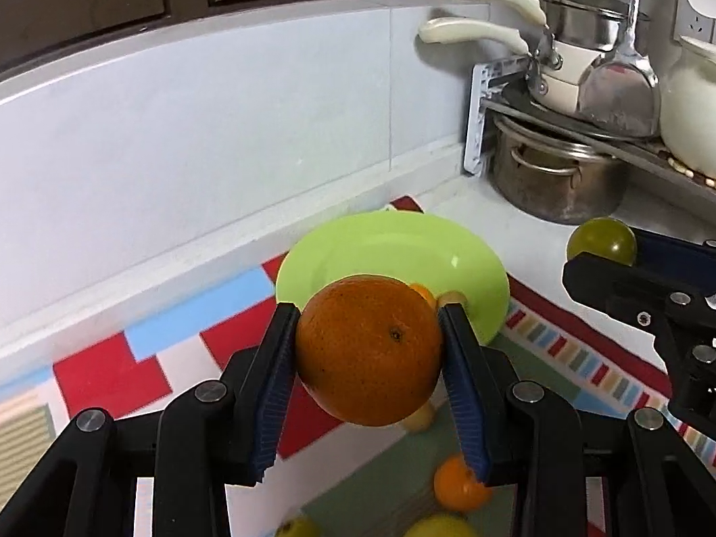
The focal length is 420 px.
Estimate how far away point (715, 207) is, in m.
0.471
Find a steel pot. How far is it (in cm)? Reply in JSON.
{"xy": [559, 180], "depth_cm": 45.9}
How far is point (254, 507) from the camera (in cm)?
22.3
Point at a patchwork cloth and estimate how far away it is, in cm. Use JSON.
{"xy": [322, 479], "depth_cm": 24.5}
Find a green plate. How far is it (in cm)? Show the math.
Position in the image: (412, 247)
Endpoints: (294, 248), (508, 289)
Span in pixels = √((508 − 294)² + (289 − 248)²) = 218 px
Real span ≈ 22.1 cm
Depth = focal length × real span ÷ span in pixels = 420 × 22.1 ÷ 218 = 42.6 cm
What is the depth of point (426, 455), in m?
0.260
